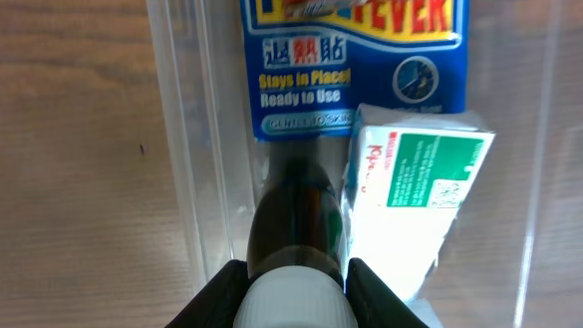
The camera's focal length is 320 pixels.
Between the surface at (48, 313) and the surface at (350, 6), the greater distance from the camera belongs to the surface at (48, 313).
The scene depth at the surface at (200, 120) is 18.4 cm.
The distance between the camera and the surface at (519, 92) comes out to 18.6 cm.
